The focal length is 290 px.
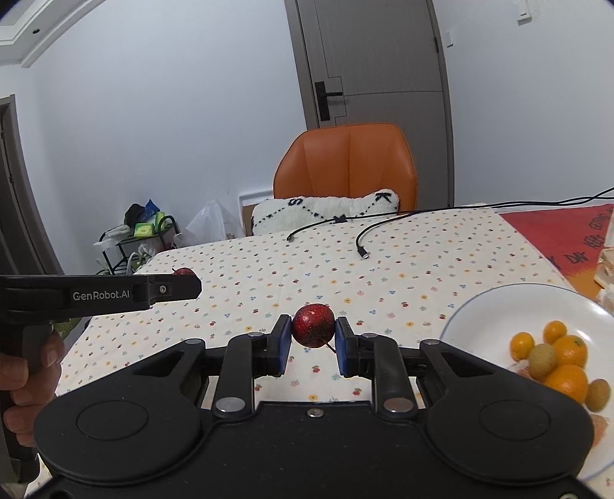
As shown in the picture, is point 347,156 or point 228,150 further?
point 228,150

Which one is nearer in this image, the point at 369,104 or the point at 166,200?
the point at 369,104

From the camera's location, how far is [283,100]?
1499 millimetres

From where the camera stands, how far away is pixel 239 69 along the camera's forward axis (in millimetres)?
1400

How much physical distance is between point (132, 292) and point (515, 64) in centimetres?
131.1

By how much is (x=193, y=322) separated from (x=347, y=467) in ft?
1.13

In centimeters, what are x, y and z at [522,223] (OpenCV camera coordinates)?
(37.9, -5.5, 42.6)

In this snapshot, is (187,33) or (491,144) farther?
(187,33)

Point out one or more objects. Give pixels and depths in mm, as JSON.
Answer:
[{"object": "bowl", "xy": [480, 307], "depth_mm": 231}]

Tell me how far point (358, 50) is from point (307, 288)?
1.57 metres

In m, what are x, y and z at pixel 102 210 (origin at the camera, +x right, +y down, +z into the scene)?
(-1.698, -0.340, 1.800)

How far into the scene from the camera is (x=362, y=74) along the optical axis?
4.619 ft

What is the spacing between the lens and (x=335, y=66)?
1.39m

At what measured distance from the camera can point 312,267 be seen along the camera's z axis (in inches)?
16.41

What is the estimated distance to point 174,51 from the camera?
1.31 meters

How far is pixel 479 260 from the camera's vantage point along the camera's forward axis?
35.5 centimetres

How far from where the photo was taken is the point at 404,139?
0.78 m

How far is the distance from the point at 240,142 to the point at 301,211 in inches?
40.10
